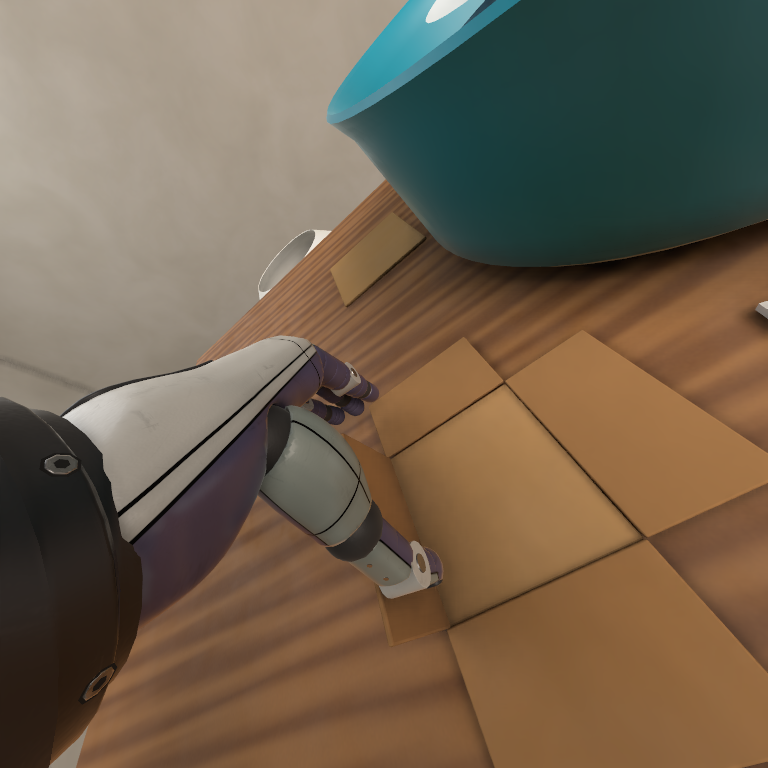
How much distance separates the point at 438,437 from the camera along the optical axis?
0.194m

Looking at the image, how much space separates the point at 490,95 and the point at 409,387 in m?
0.168

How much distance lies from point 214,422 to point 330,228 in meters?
1.946

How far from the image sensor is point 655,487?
0.394 ft

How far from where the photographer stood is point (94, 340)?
1.751 metres

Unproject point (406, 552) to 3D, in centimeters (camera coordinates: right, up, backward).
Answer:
(0.9, -6.5, -10.7)

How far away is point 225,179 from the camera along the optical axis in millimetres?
1429

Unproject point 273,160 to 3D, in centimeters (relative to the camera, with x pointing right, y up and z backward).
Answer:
(-57.3, 116.0, -143.5)

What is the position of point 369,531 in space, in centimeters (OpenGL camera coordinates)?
(-0.5, -5.0, -9.3)

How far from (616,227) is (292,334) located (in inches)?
14.91

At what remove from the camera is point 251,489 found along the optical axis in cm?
6.6

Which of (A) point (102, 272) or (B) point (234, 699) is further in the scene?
(A) point (102, 272)

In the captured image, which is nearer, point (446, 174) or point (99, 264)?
point (446, 174)

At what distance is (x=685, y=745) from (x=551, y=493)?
8.1 centimetres

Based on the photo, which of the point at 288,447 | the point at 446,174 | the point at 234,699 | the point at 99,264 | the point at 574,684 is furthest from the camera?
the point at 99,264

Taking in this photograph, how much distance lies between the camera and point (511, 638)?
0.402ft

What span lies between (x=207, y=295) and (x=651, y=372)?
84.06 inches

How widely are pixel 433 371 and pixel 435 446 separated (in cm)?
6.1

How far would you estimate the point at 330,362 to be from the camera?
0.144 metres

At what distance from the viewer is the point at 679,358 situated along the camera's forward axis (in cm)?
14.1

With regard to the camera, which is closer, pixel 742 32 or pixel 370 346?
pixel 742 32

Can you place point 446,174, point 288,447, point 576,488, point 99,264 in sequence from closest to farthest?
point 288,447 < point 576,488 < point 446,174 < point 99,264

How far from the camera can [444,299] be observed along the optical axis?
0.867ft
